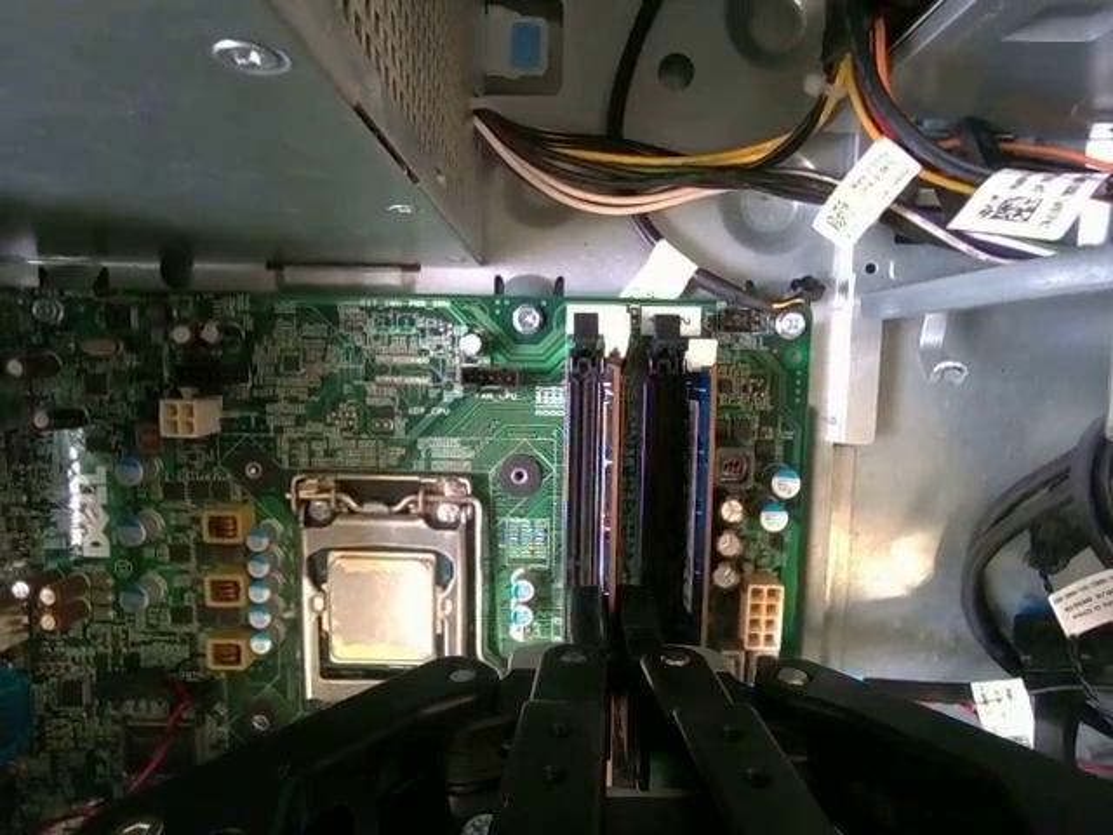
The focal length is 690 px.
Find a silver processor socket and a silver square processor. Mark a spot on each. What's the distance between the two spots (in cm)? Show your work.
Silver processor socket: pixel (392, 543), depth: about 19.1 cm
Silver square processor: pixel (379, 590), depth: about 19.2 cm
Offset across the image: about 1.4 cm
Depth offset = 19.2 - 19.1 = 0.1 cm
Distance = sqrt(offset across the image^2 + depth offset^2) = sqrt(1.4^2 + 0.1^2) = 1.4 cm
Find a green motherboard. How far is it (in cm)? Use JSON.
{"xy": [284, 500], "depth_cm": 19.4}
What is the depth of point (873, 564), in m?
0.21
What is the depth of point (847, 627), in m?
0.22
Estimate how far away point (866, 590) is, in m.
0.21
